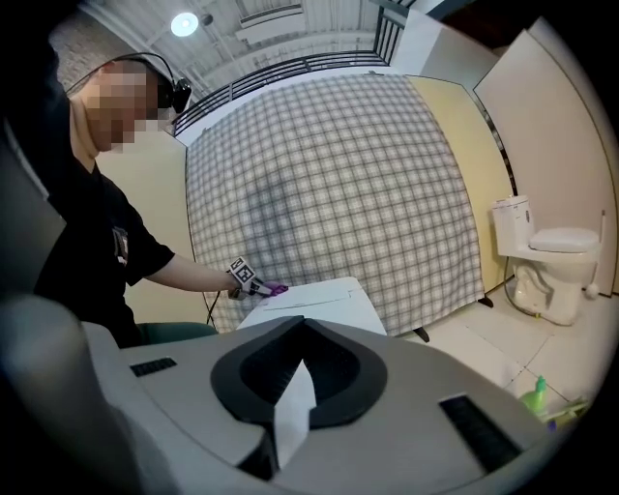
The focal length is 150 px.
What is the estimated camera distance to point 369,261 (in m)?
0.686

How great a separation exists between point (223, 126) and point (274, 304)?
126.3cm

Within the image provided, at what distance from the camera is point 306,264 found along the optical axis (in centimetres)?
72.2

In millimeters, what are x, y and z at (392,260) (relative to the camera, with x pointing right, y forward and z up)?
(426, 673, -74)

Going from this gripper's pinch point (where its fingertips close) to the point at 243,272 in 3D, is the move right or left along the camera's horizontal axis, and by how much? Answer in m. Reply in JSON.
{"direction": "left", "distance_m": 0.225}

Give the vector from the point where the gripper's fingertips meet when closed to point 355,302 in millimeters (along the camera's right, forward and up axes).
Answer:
(147, 294, -112)

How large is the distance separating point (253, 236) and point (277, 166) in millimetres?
407

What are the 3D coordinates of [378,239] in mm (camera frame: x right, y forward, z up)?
(352, 679, 33)

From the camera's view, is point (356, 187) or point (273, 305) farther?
point (356, 187)

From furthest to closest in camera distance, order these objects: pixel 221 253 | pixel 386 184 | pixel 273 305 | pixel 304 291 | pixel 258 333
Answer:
pixel 221 253
pixel 386 184
pixel 304 291
pixel 273 305
pixel 258 333

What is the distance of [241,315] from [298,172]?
0.936m

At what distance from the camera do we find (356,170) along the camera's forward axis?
0.681 meters

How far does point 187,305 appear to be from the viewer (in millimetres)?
793

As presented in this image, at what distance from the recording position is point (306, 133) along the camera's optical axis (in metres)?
0.702

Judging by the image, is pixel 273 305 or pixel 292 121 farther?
pixel 292 121

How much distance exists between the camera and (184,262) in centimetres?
39.0

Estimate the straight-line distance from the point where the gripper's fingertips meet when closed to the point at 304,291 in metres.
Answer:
0.498

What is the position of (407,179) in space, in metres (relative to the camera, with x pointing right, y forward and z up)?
(0.535, 0.651, 0.356)

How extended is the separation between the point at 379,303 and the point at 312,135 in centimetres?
97.0

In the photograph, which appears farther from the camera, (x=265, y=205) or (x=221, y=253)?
(x=221, y=253)

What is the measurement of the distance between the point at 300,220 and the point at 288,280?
0.314 m

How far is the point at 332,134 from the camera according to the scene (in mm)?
686

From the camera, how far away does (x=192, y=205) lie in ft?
3.059

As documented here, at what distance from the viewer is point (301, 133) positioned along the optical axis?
0.705 metres

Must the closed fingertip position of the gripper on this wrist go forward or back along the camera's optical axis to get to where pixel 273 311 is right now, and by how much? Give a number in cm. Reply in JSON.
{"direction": "forward", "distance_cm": 35.4}

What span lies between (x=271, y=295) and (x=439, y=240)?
91.0 cm

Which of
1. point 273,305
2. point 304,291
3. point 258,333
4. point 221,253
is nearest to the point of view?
point 258,333
